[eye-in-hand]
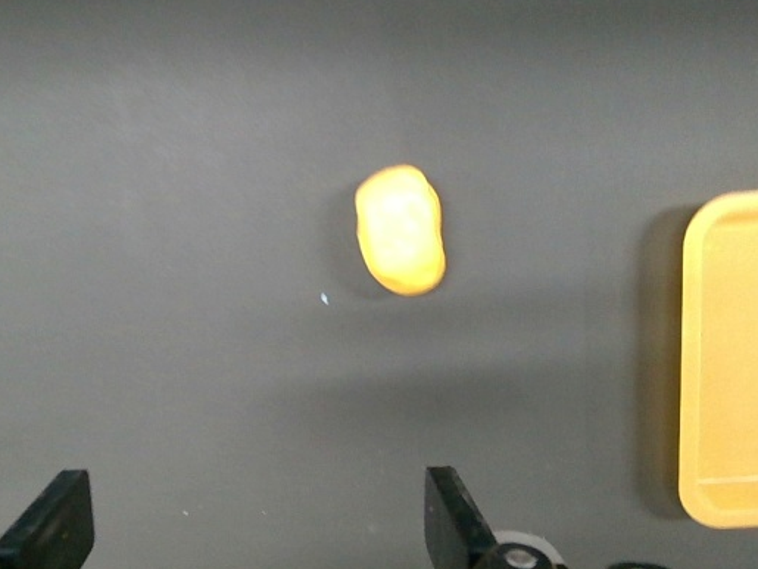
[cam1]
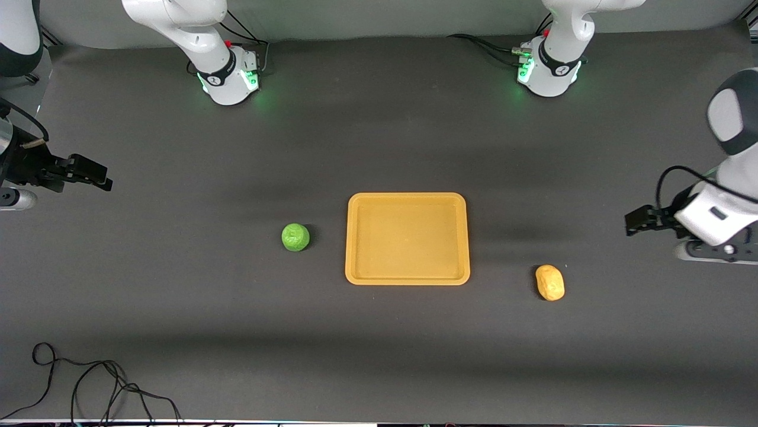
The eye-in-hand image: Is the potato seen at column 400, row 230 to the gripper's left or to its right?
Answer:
Right
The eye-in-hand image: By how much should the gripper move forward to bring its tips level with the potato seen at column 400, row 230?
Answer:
245 millimeters
